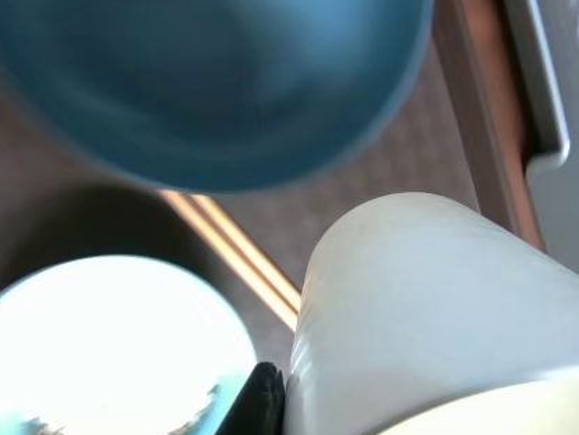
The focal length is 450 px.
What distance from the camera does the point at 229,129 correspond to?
0.231 metres

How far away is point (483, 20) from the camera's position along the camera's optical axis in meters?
0.277

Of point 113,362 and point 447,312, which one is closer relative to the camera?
point 447,312

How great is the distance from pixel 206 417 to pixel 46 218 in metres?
0.125

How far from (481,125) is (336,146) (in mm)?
117

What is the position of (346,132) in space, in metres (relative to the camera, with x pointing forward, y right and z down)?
(0.210, 0.026, -0.039)

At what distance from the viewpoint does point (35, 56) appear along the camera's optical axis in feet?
0.624

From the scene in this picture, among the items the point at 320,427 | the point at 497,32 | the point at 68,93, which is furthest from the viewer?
the point at 497,32

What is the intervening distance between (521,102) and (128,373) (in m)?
0.279

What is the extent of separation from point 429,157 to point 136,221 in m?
0.173

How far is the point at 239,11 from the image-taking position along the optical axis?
0.237 meters

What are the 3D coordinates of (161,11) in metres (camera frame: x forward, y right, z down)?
(0.226, -0.064, -0.103)

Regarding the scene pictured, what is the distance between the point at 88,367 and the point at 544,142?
288 millimetres

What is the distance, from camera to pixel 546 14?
0.801 ft

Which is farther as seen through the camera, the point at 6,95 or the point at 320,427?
the point at 6,95

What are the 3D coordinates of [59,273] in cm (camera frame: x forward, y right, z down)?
(17.8, -9.3, 2.2)

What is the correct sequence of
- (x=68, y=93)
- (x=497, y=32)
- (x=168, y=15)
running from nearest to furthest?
1. (x=68, y=93)
2. (x=168, y=15)
3. (x=497, y=32)

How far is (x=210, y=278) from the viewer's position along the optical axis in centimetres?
23.8

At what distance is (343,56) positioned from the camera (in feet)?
0.777

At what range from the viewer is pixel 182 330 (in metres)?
0.220

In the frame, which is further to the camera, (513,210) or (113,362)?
(513,210)

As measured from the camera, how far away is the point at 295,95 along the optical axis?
9.41 inches

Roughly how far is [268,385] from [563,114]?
25.1 centimetres
